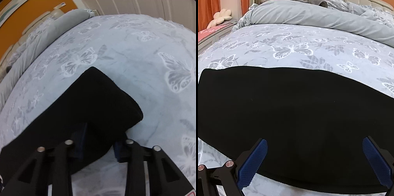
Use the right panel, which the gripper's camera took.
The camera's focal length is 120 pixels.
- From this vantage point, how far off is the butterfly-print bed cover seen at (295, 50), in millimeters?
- Estimated at 419 mm.
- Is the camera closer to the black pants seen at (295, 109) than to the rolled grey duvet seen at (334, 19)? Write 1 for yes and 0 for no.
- 1
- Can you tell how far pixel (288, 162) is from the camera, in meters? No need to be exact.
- Maybe 0.15 m.
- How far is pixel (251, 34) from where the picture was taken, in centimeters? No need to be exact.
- 62 cm.
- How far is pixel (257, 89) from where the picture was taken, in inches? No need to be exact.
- Its depth is about 9 in.
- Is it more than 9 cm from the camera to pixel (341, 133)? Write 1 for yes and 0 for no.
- 1
